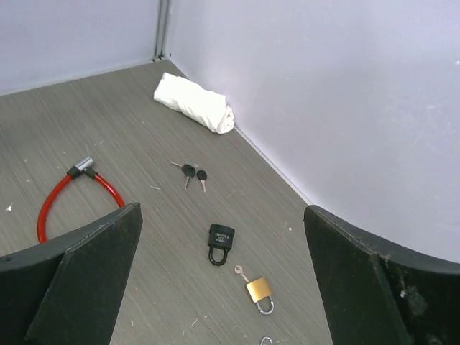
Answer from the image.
The physical width of the small black padlock at (x=221, y=233) comes out to 2.0 in.
The maximum extent of the small black padlock at (x=221, y=233) is roughly 3.5 in.
Comparing the key at (x=202, y=175) with the small black padlock at (x=221, y=233), the object at greater depth is the key.
